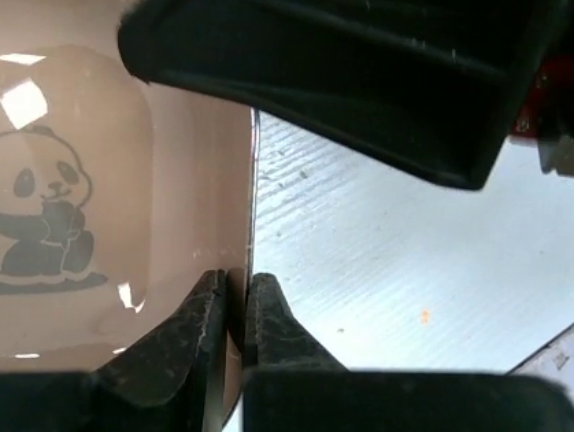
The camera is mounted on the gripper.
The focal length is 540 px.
> distance camera point (337, 32)
No need to be exact. Don't use digits.
Nine centimetres.
> In this picture, how far from the camera is point (358, 213)? No need to be exact. Don't use digits.
Twenty-one centimetres.
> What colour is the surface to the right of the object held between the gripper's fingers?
The surface is white or very pale grey.
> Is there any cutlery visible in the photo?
No, there is no cutlery visible in the photo.
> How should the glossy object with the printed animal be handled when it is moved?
It should be gripped firmly but gently by its rim and kept level, as its glossy surface may be slippery.
> What depth does the camera see the pink-tan plate at (39, 165) at? No need to be exact. Don't use digits.
Sixteen centimetres.
> Tell me the distance from the viewpoint to point (41, 24). No need to be exact. Don't use digits.
Sixteen centimetres.
